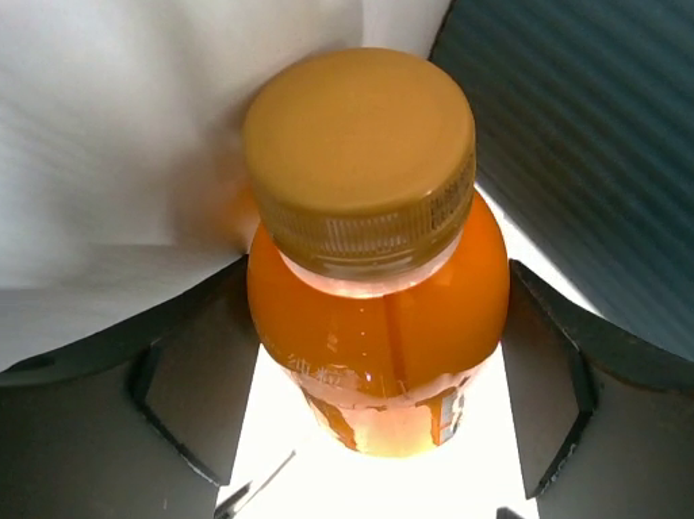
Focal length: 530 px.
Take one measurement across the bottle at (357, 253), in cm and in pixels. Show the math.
Actual span ≈ 5.3 cm
Edges: (251, 256), (505, 249)
Apparent span = √((505 - 251)² + (256 - 249)²) = 254 px
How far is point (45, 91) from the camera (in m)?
0.060
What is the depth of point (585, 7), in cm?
10.0
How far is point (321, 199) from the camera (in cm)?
7.7
